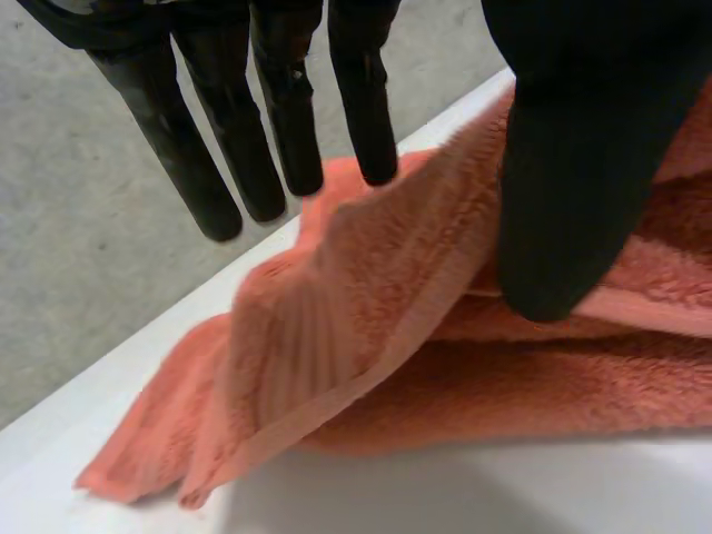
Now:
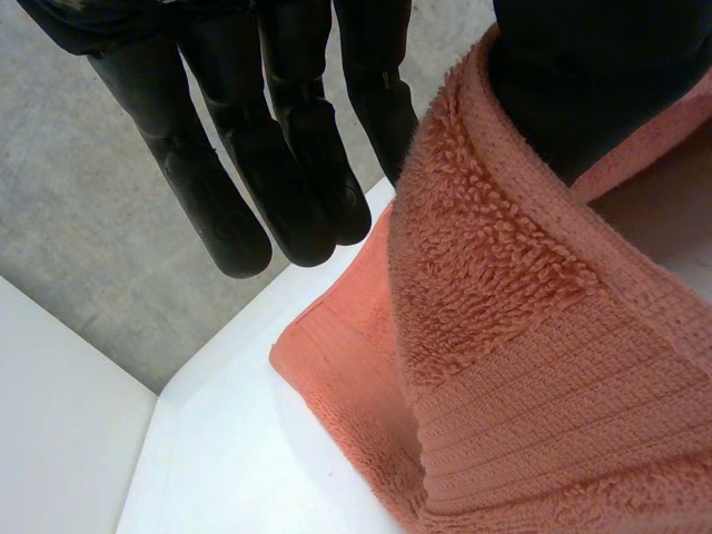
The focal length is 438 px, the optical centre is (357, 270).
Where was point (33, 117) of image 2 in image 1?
out of view
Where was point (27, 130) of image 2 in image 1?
out of view
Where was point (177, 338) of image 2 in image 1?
out of view
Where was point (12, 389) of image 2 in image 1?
out of view
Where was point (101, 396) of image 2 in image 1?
out of view
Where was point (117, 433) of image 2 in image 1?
out of view
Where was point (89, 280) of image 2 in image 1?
out of view
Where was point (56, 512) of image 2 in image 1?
out of view
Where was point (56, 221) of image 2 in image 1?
out of view
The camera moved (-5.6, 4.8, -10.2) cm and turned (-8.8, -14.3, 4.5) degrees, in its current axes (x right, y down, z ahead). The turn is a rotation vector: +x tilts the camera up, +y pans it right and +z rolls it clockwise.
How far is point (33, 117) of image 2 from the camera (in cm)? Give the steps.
In image 1: out of view, so can't triangulate
Estimated depth ≈ 53.7 cm
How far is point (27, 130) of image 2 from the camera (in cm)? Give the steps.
In image 1: out of view, so can't triangulate
Estimated depth ≈ 53.7 cm
